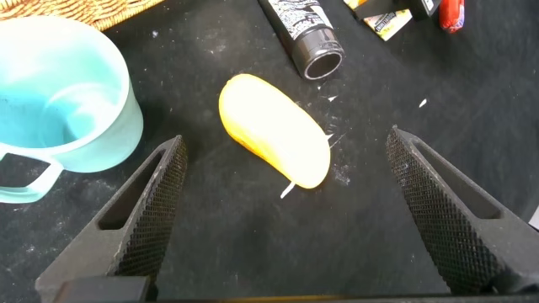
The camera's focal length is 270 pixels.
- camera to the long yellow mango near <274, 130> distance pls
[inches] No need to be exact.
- 9 inches.
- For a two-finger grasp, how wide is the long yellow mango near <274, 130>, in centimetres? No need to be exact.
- 6 centimetres.
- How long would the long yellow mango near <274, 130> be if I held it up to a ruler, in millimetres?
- 115 millimetres.
